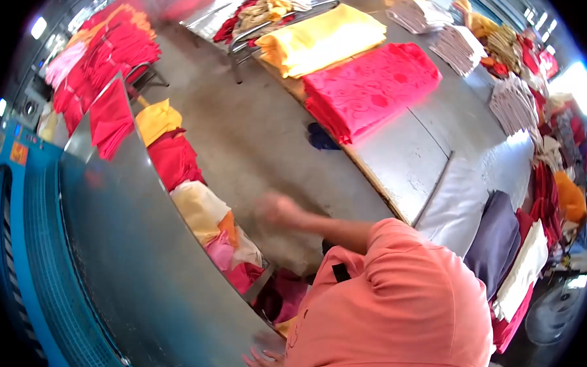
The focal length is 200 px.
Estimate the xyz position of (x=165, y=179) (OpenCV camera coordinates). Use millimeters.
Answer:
(-756, -30, 1006)

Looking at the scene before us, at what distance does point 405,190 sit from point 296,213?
457 mm

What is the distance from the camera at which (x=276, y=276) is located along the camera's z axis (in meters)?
1.10

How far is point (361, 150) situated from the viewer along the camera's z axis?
672 millimetres

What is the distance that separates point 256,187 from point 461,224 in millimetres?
1245

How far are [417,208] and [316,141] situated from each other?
0.92 m

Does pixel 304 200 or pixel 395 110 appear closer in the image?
pixel 395 110

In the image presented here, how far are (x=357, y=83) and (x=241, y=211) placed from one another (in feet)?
3.58

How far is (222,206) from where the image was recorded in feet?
3.61

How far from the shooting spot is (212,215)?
1038 mm

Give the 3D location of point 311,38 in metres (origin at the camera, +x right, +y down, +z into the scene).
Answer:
(0.072, -0.587, 0.656)

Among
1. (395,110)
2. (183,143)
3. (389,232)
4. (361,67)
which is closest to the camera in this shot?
(389,232)

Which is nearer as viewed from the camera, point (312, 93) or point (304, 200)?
point (312, 93)

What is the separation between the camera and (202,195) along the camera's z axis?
1031 mm

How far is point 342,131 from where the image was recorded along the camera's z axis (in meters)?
0.66

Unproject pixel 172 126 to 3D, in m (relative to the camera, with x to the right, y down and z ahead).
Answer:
(-0.858, -0.407, 1.190)

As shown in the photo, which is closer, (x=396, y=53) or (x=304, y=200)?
(x=396, y=53)

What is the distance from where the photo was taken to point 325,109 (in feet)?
2.22

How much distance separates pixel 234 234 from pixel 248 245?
0.348 feet

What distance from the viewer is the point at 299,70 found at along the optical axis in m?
0.71

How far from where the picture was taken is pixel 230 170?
1.45 m

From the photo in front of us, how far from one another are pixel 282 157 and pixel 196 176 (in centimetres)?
60.2

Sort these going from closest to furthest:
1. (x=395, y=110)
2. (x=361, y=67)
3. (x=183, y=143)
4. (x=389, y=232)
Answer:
(x=389, y=232) < (x=395, y=110) < (x=361, y=67) < (x=183, y=143)
